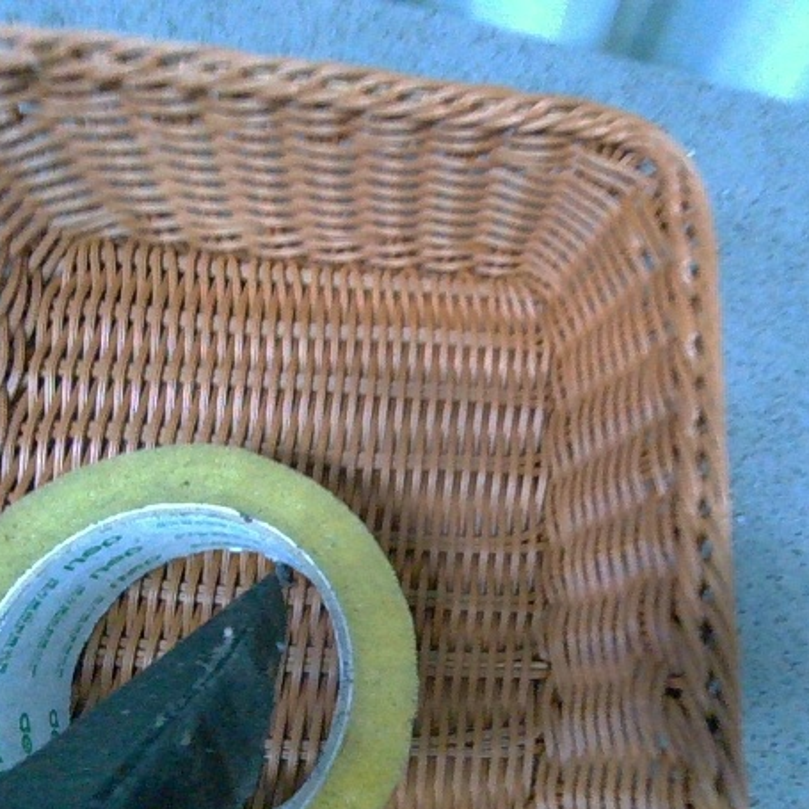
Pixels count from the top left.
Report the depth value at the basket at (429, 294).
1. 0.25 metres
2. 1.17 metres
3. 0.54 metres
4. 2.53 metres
1.
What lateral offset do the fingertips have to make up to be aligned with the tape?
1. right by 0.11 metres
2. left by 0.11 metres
2.
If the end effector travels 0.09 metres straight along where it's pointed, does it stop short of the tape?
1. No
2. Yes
1.
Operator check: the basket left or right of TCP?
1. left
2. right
1.
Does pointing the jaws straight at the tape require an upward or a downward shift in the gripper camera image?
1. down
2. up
1.
